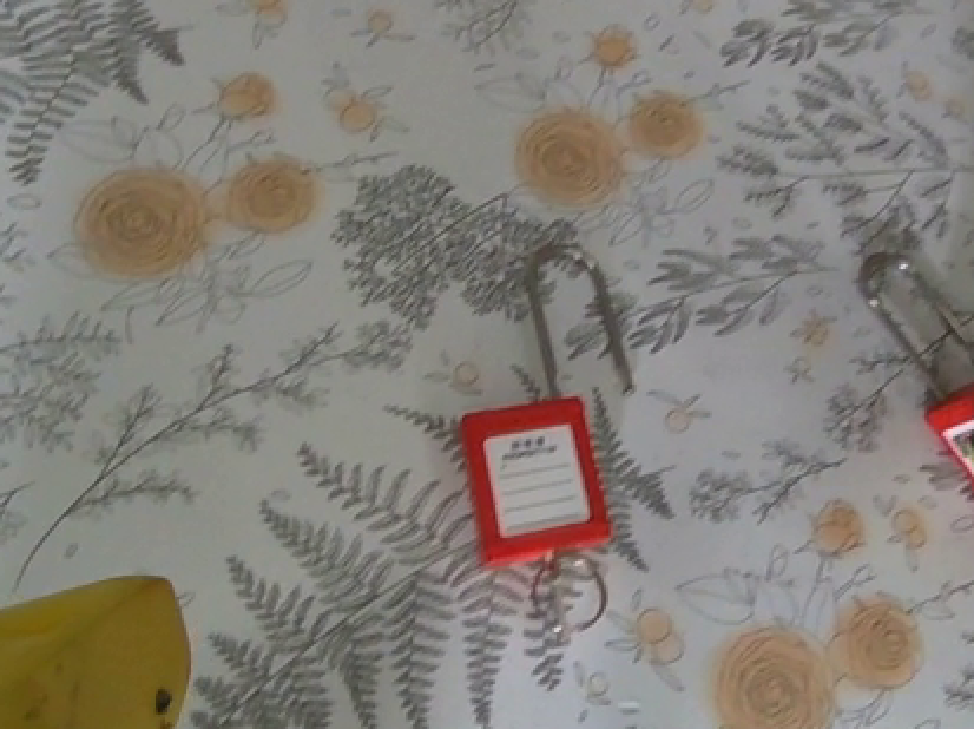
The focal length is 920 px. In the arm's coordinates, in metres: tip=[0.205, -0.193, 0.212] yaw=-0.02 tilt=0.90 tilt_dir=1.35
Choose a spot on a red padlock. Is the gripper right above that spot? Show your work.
Red padlock: pixel (534, 482)
Going straight down, the gripper lands at: (452, 665)
Offset right in the picture: about 0.020 m
Offset up in the picture: about 0.050 m
Picture right, in the arm's axes = (cos(yaw), sin(yaw)) = (cos(-0.02), sin(-0.02)) = (1.000, -0.020)
Picture up, in the arm's axes = (-sin(yaw), cos(yaw)) = (0.020, 1.000)
Move = offset right * picture right + offset up * picture up = 0.020 * (1.000, -0.020) + 0.050 * (0.020, 1.000) = (0.021, 0.050) m
Goal = tip + move = (0.205, -0.193) + (0.021, 0.050) = (0.226, -0.143) m
Length of the move = sqrt(0.021^2 + 0.050^2) = 0.054 m
Lined up (within 0.02 m)? 0.054 >= 0.02, so no
